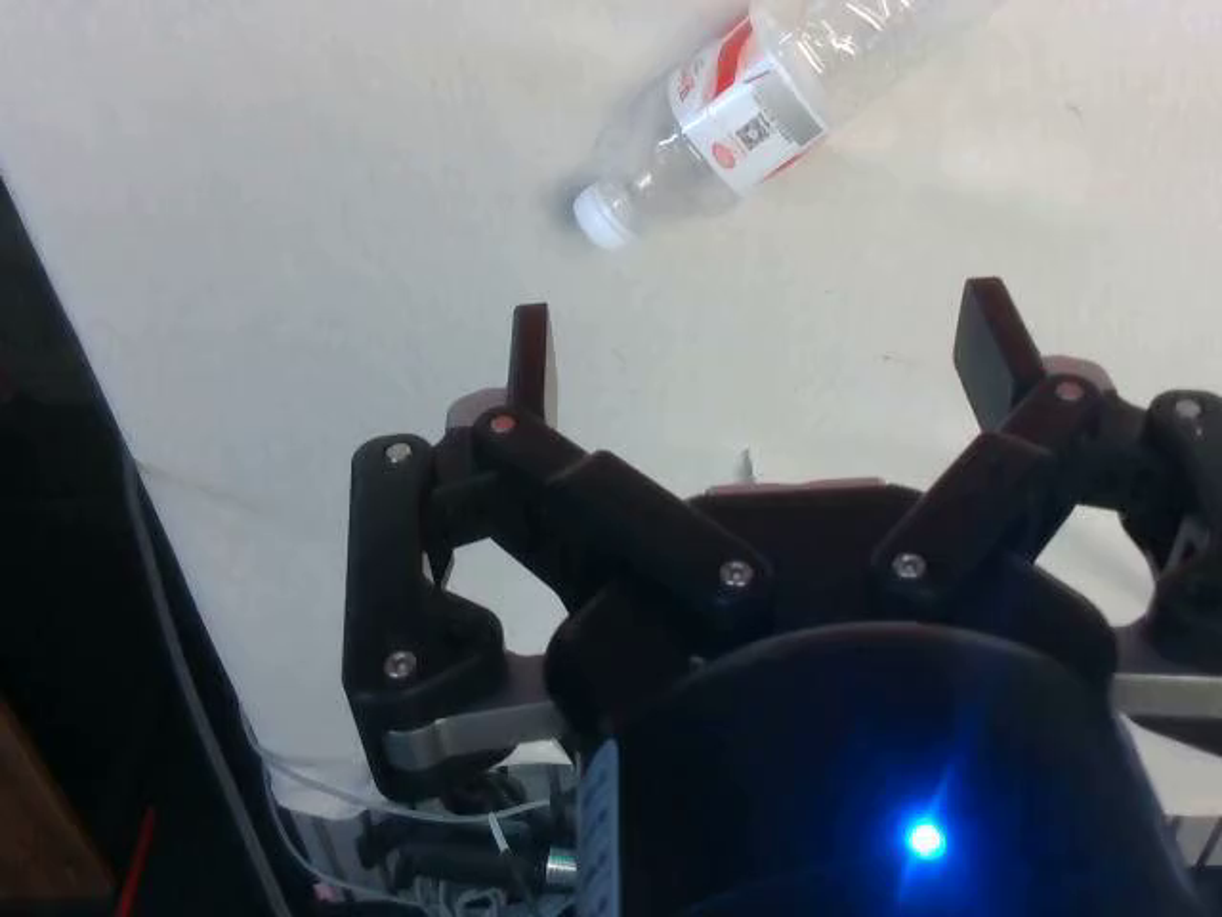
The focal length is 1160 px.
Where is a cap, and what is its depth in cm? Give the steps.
Position in the image: (596, 214)
Endpoints: (581, 191), (618, 247)
Span in pixels = sqrt((618 - 581)**2 + (247 - 191)**2) = 67 px
Actual span ~ 3.1 cm
Depth = focal length * actual span / span in pixels = 1160 * 3.1 / 67 = 53.7 cm
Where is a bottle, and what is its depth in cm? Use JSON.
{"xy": [732, 115], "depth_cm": 49.6}
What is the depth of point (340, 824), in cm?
97.6
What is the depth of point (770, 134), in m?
0.500
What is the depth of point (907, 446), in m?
0.702
